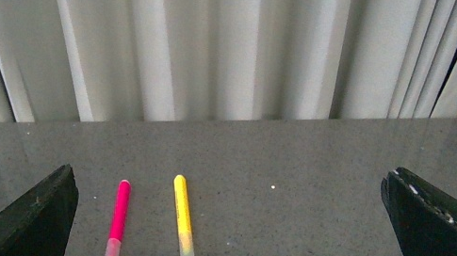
| fingertip distance (the pink pen) (cm) | 37.2 |
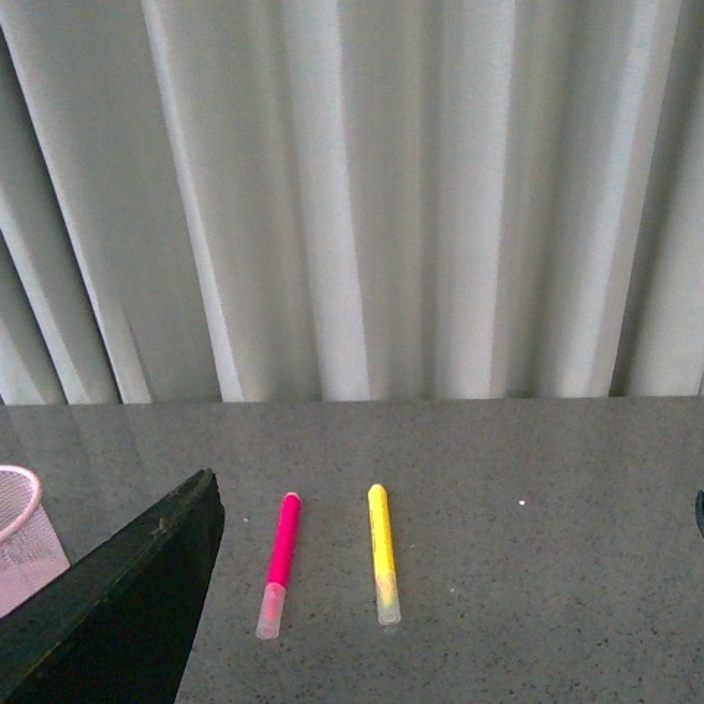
| fingertip distance (the pink pen) (cm) | 37.1 |
